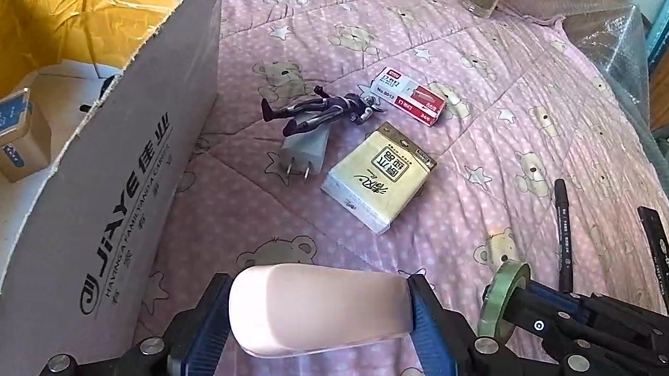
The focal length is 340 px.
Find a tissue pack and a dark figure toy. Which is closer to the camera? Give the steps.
Tissue pack: at (379, 178), depth: about 22.7 cm
Dark figure toy: at (319, 109), depth: about 25.7 cm
Comparison: 22.7 < 25.7
Closer to the camera: tissue pack
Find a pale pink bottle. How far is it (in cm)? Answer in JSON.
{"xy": [308, 330], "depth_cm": 7.7}
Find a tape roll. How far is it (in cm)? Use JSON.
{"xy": [502, 298], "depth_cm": 13.1}
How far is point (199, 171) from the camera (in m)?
0.230
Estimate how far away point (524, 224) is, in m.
0.266
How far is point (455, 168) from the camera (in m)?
0.280
